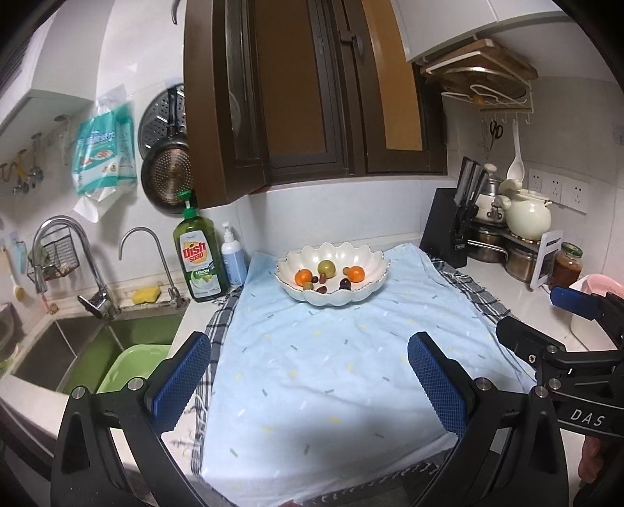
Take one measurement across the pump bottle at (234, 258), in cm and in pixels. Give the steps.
Real span ≈ 18.2 cm
Endpoints: (225, 222), (241, 285)
Span in the image = √((241 − 225)² + (285 − 222)²) = 65 px
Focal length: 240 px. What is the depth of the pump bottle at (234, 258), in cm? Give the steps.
Depth = focal length × real span / span in the image = 240 × 18.2 / 65 = 67.2 cm
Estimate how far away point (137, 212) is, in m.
0.58
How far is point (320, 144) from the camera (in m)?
0.76
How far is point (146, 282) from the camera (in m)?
0.67
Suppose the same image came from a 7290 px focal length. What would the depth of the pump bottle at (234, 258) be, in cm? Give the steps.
Depth = focal length × real span / span in the image = 7290 × 18.2 / 65 = 2041.2 cm
